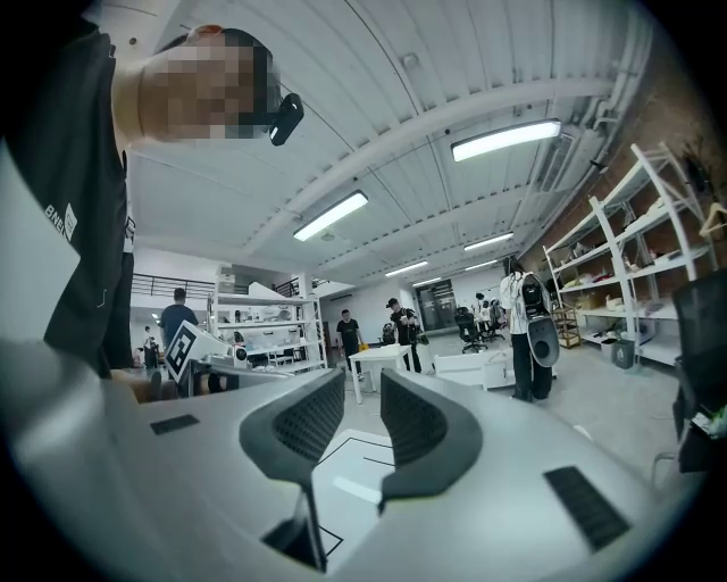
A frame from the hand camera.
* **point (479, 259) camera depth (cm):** 449
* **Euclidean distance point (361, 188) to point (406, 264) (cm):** 320
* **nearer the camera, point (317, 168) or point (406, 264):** point (317, 168)
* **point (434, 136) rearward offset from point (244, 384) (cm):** 126
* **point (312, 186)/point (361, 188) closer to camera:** point (312, 186)
